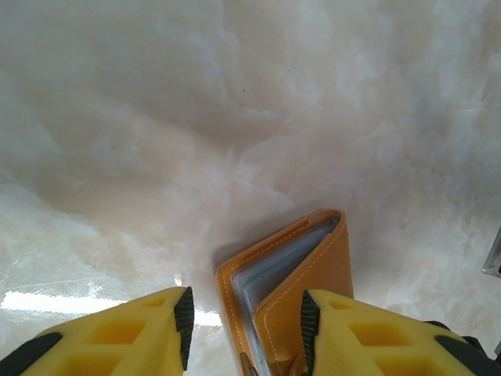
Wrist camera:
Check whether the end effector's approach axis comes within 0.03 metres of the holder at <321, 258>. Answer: No.
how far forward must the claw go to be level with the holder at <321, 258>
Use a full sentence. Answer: Ignoring sideways offset, the holder at <321, 258> is ahead of the fingertips along the approach axis by 4.9 centimetres.
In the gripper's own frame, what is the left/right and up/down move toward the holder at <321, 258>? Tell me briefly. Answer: Go 3.5 centimetres right and 2.2 centimetres down.
